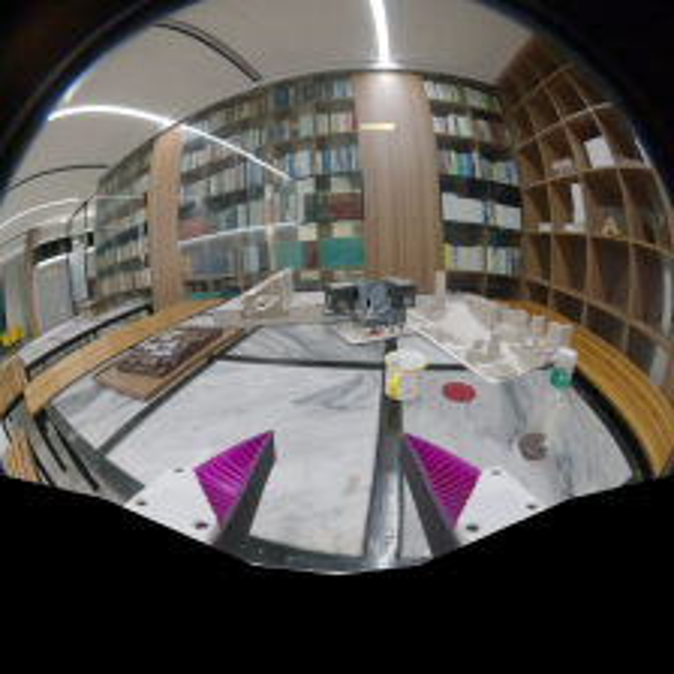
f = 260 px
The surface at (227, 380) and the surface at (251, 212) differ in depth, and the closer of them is the surface at (227, 380).
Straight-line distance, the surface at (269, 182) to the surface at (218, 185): 0.66 m.
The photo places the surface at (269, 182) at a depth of 2.35 m.
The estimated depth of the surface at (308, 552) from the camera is 0.25 m.
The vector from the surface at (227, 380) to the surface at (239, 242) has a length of 2.36 m.
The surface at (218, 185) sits 2.41 m from the camera.
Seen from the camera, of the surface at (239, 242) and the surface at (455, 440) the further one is the surface at (239, 242).
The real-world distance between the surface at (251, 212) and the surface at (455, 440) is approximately 2.80 m.
